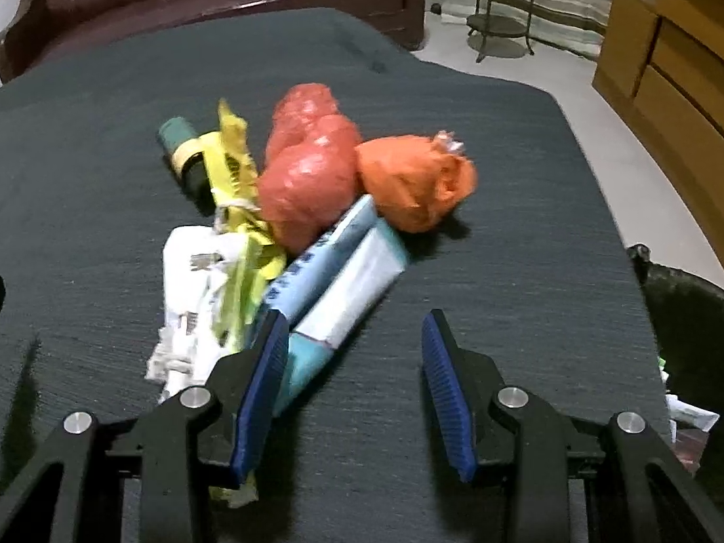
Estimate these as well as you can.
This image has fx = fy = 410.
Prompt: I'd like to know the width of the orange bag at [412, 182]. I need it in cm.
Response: The orange bag at [412, 182]: about 4.0 centimetres.

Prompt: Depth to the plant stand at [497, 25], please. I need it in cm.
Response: The plant stand at [497, 25] sits about 156.6 centimetres away.

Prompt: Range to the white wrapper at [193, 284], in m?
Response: Around 0.138 metres.

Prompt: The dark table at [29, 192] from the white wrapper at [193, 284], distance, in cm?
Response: I get 18.4 centimetres.

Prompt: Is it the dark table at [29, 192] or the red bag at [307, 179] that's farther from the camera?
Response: Looks like the dark table.

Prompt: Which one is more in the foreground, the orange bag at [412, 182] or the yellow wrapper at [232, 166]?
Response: The orange bag is closer.

